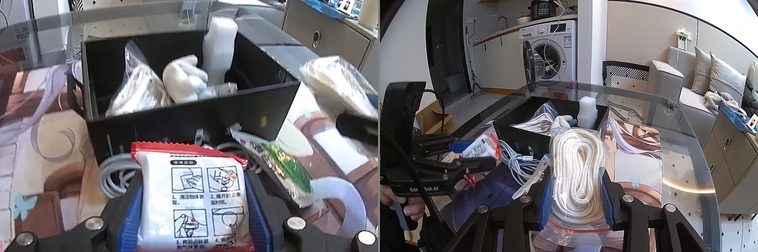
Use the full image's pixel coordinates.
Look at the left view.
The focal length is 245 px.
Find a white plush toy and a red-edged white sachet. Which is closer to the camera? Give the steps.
White plush toy: pixel (186, 79), depth ≈ 22.6 cm
Red-edged white sachet: pixel (195, 199), depth ≈ 10.3 cm
Depths: 10.3 < 22.6
Closer to the camera: red-edged white sachet
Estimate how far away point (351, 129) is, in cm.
14.1
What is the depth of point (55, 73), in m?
0.297
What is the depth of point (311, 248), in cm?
6.3
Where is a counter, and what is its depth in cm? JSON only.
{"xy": [11, 159], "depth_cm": 18.4}
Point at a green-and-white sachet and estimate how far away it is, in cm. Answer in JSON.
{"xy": [282, 171], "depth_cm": 17.6}
